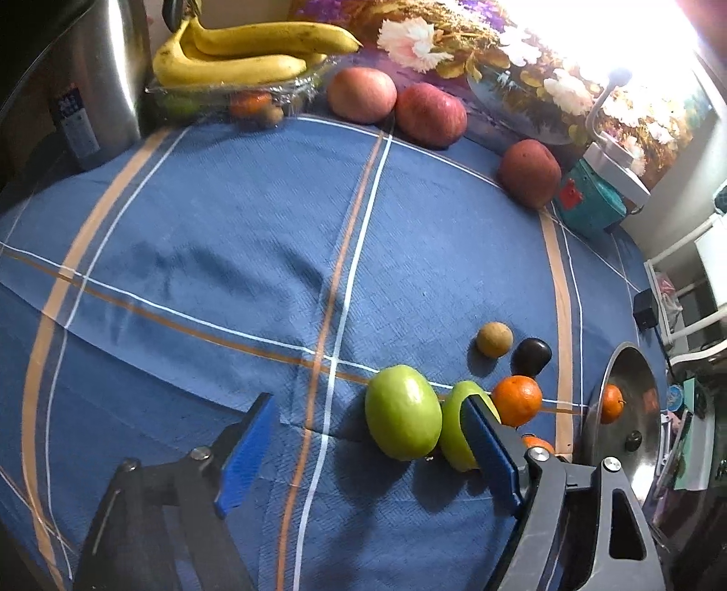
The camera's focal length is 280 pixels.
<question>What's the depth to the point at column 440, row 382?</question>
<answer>17.2cm</answer>
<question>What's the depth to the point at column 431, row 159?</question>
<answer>24.5cm</answer>
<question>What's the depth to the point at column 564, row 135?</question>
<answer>24.2cm</answer>
